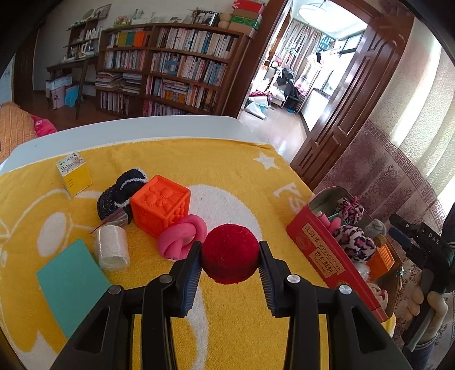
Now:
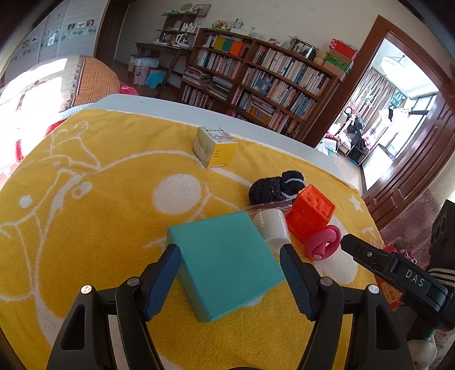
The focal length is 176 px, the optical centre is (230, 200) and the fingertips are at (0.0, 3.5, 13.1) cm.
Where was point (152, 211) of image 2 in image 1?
[38, 258]
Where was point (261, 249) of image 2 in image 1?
[92, 273]
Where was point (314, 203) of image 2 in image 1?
[152, 200]
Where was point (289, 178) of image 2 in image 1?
[124, 182]
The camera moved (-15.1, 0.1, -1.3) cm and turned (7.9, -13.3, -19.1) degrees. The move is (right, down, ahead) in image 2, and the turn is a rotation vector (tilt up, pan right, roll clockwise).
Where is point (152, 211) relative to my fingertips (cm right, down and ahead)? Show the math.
Match in image 1: (38, 258)
Lens distortion: too large to triangulate
Depth by eye: about 17.4 cm
Right of the camera: about -8.3 cm
Down from the camera: about 1.2 cm
Offset = (right, down, depth) - fingertips = (-8.3, 1.2, 17.4) - (0.0, 3.5, 13.1) = (-8.3, -2.3, 4.3) cm
Between the fingers? no
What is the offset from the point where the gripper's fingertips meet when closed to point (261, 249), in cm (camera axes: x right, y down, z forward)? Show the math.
Match in image 1: (92, 273)
Lens distortion: too large to triangulate
Depth by eye: about 15.3 cm
Right of the camera: about 2.8 cm
Down from the camera: about 4.5 cm
Offset = (right, down, depth) - fingertips = (2.8, 4.5, 15.3) - (0.0, 3.5, 13.1) = (2.8, 1.0, 2.2) cm
Between the fingers? no
